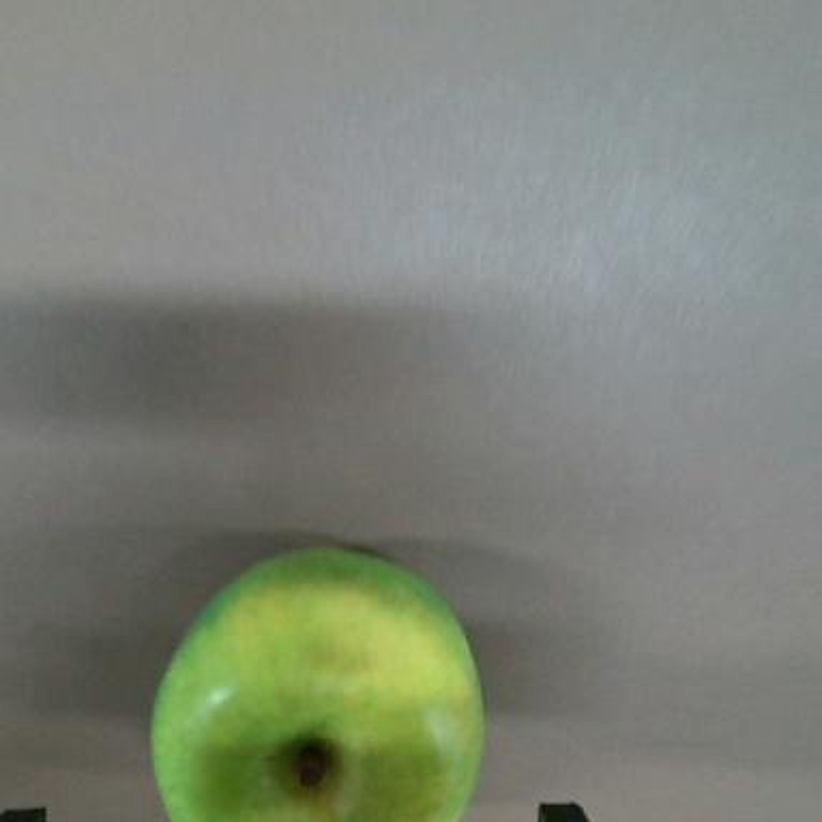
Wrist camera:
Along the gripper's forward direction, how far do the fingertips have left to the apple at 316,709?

1.6cm

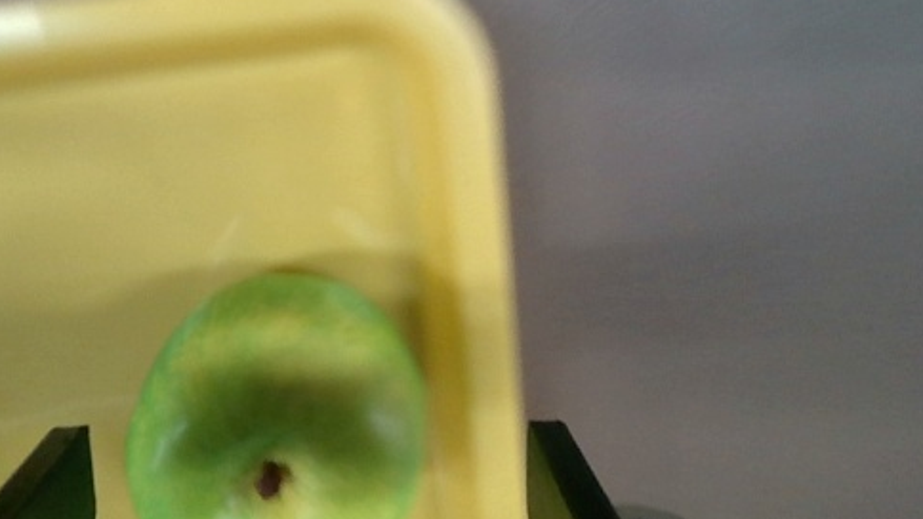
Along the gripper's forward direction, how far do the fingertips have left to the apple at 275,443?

1.6cm

